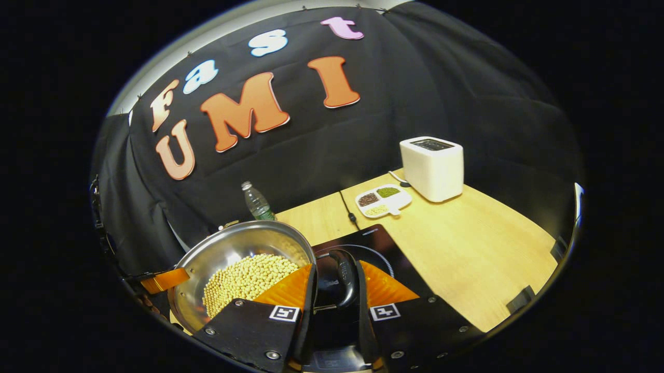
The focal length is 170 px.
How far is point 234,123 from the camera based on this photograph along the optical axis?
1.749 feet

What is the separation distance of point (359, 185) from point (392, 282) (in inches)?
22.20

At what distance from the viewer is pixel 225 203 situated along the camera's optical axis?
658 mm

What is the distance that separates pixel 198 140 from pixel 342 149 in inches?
25.99

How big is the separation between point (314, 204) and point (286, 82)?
57.6 cm

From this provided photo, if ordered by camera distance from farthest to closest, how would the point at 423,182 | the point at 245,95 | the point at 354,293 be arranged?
the point at 245,95 > the point at 423,182 > the point at 354,293

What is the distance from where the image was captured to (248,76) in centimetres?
45.6

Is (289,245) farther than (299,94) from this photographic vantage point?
No

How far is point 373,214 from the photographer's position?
0.431 m

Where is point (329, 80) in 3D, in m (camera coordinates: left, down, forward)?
(0.014, -0.502, 0.525)

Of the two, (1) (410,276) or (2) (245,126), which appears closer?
(1) (410,276)

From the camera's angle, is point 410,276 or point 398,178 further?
point 398,178

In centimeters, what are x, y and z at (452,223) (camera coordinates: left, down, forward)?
(-26.8, 8.4, 29.5)

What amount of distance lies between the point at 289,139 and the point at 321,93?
0.247 metres

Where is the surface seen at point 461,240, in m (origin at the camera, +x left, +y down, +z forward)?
(-0.258, 0.114, 0.241)

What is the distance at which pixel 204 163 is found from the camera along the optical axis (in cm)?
56.7

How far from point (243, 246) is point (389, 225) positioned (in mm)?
334

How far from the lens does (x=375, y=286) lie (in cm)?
9.5

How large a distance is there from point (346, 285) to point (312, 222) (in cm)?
41.9

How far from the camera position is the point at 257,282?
0.656ft

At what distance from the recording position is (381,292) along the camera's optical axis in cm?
8.7

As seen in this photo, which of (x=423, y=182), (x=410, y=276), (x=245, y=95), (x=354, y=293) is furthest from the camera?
(x=245, y=95)

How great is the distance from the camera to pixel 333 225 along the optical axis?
18.39 inches
